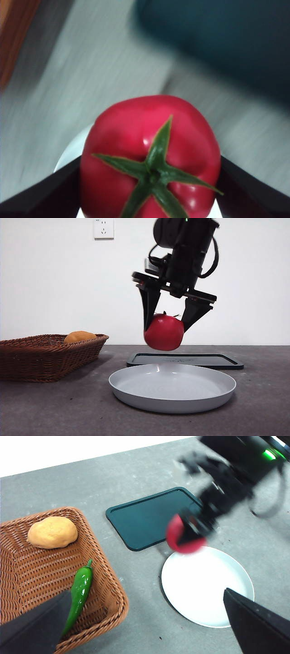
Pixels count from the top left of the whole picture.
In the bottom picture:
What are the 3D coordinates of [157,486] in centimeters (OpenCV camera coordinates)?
(2.9, -18.6, 65.8)

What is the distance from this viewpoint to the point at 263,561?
0.492 meters

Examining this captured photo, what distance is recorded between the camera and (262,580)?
1.494 feet

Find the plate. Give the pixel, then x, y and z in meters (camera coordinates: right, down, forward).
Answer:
[208,591], at (0.123, 0.094, 0.424)

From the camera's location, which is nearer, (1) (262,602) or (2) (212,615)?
(2) (212,615)

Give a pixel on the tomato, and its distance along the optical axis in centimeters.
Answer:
(173, 533), 40.9 centimeters

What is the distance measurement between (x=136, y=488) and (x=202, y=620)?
0.430 meters

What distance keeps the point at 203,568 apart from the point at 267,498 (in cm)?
38.5

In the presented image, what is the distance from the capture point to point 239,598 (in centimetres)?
10.5

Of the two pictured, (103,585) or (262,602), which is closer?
(103,585)

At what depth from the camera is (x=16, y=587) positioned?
1.262 feet

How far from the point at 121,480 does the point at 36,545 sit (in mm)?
354

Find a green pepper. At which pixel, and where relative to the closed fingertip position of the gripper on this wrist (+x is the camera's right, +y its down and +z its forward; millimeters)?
(80, 591), offset (-121, 50, 238)

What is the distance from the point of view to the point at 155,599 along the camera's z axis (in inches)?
15.96

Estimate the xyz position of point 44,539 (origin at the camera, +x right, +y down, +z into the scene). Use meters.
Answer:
(-0.204, -0.011, 0.404)

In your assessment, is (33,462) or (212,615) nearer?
(212,615)

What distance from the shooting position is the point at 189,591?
0.420m

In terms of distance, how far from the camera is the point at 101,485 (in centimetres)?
63.7

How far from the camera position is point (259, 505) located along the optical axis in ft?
2.083

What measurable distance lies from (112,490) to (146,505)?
12.4 cm
